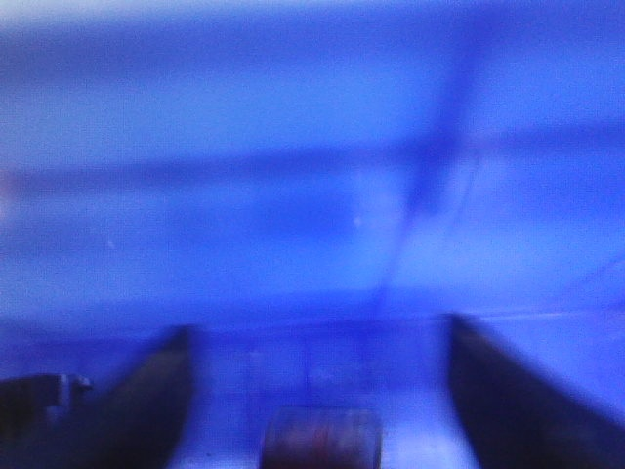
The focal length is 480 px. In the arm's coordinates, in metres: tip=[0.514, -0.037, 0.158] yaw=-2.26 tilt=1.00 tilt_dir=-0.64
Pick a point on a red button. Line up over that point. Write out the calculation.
Red button: pixel (322, 438)
Spot straight below the gripper: (319, 354)
Gap right in the picture ≈ -0.004 m
Gap up in the picture ≈ -0.006 m
Picture right, in the arm's axes = (cos(yaw), sin(yaw)) = (cos(-2.26), sin(-2.26)) = (-0.636, -0.772)
Picture up, in the arm's axes = (-sin(yaw), cos(yaw)) = (0.772, -0.636)
Move = gap right × picture right + gap up × picture up = -0.004 × (-0.636, -0.772) + (-0.006) × (0.772, -0.636) = (-0.002, 0.007) m
Target = tip + move = (0.514, -0.037) + (-0.002, 0.007) = (0.512, -0.030) m
Length of the move = √((-0.002)² + 0.007²) = 0.007 m
Lined up already (within 0.02 m)? 0.007 < 0.02, so yes
